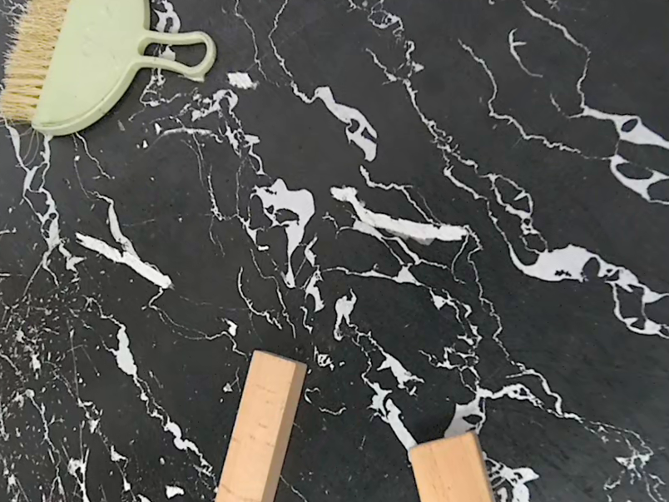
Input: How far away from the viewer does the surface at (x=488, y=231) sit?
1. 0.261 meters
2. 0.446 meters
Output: 1. 0.261 meters
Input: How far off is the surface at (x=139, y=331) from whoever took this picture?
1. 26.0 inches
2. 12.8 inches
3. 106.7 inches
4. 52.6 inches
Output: 2. 12.8 inches
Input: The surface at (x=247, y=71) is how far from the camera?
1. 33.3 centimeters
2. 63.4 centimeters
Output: 1. 33.3 centimeters
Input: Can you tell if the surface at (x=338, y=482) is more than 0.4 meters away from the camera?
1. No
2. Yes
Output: 1. No
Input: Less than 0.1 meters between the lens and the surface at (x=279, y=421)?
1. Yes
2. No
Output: 2. No
